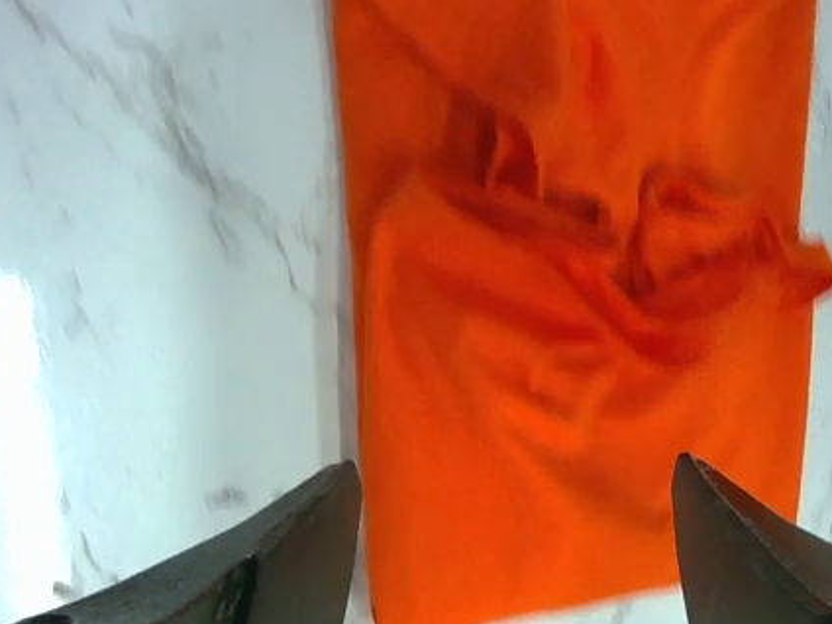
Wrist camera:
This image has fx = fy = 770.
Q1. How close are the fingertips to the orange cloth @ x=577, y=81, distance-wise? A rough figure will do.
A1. 187 millimetres

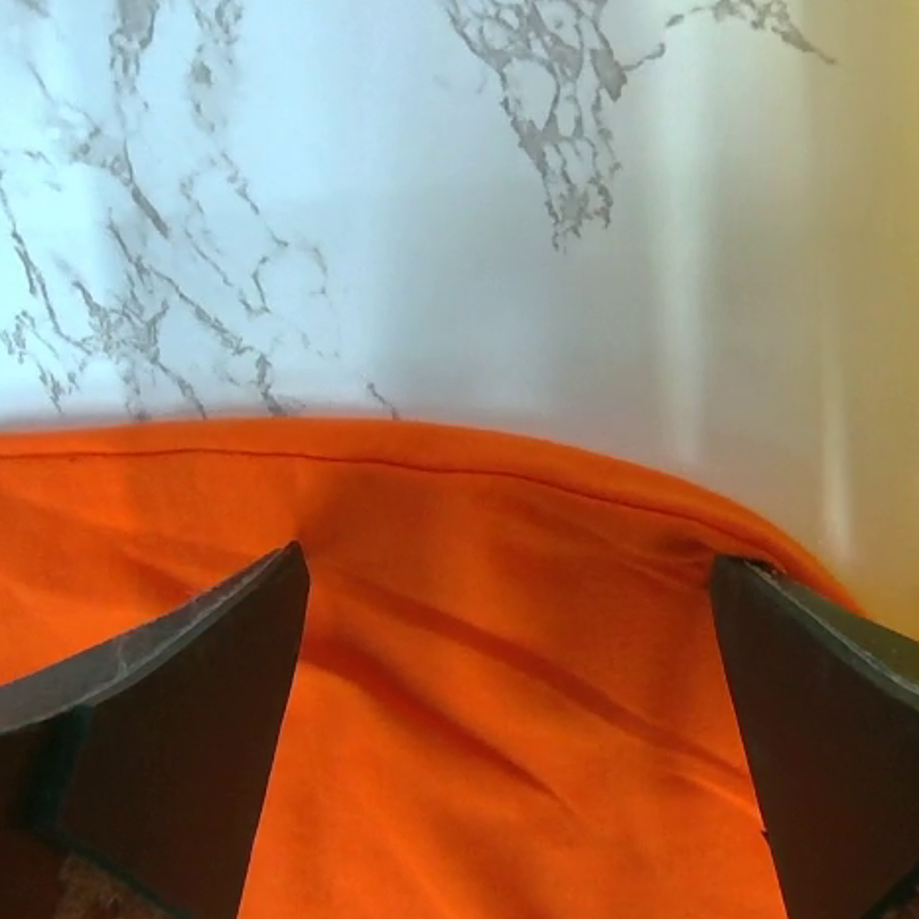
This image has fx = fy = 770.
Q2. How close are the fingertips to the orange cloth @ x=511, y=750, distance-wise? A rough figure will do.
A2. 42 millimetres

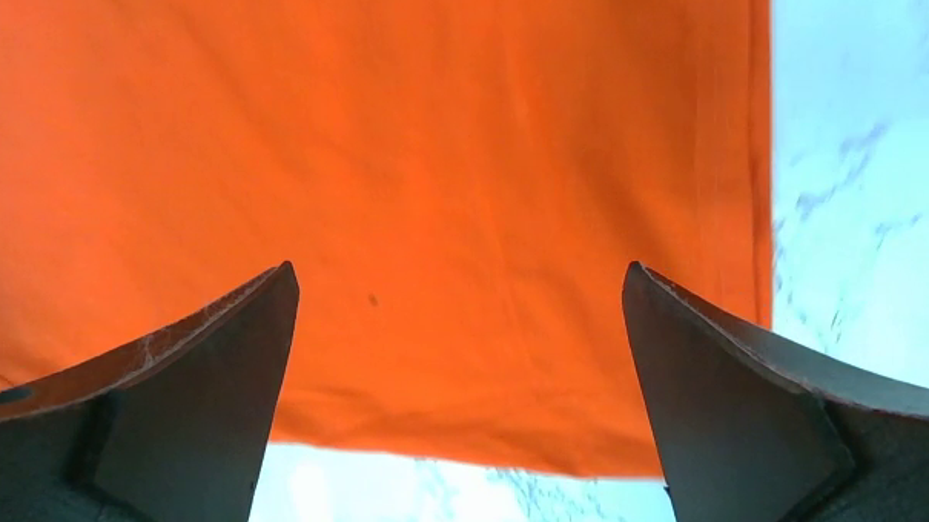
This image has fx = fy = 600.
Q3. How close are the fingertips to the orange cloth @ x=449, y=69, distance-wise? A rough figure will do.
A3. 121 millimetres

